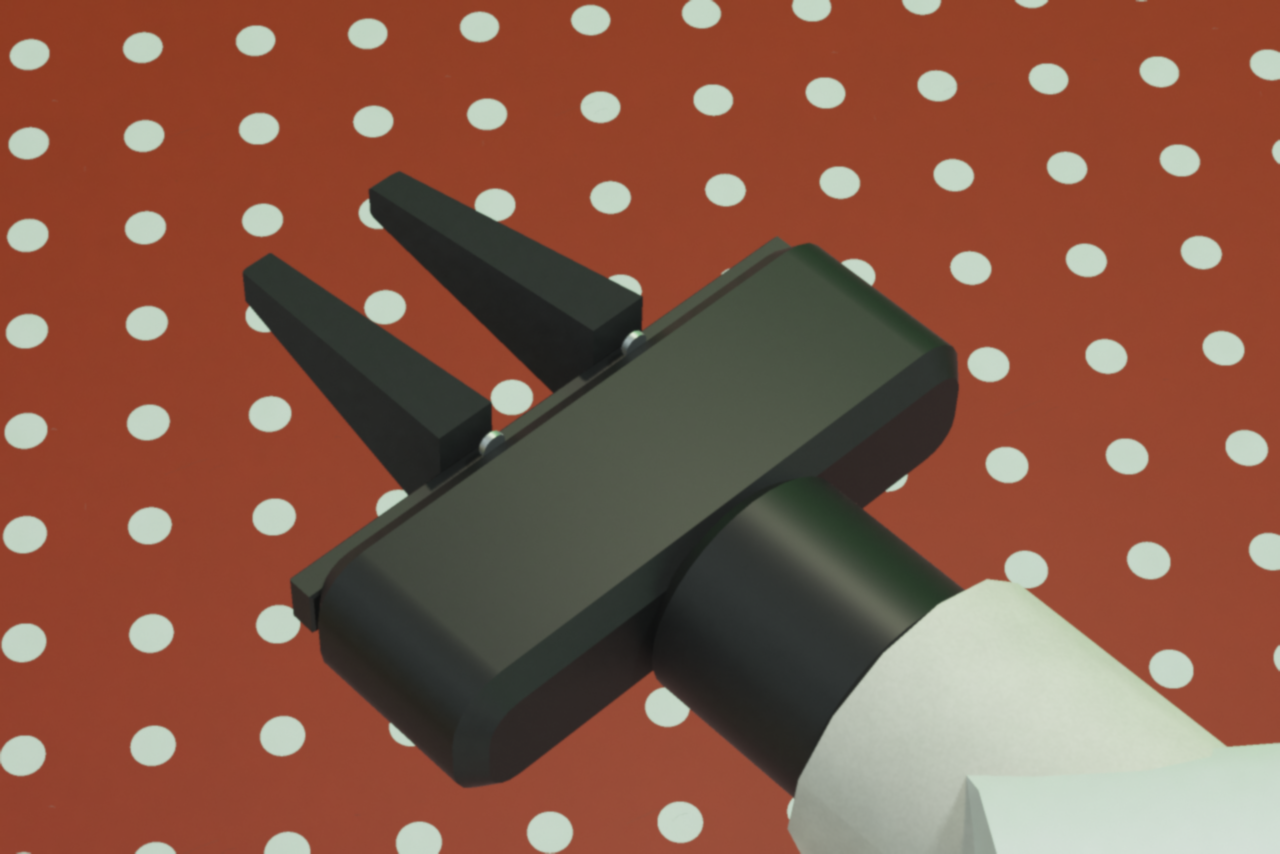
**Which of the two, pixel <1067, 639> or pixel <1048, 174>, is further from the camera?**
pixel <1048, 174>

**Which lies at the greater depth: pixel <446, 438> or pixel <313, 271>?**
pixel <313, 271>

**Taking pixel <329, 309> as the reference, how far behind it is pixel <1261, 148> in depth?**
~1.02 metres

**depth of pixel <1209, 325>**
~1.55 metres

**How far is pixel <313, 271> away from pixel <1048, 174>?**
~0.36 metres

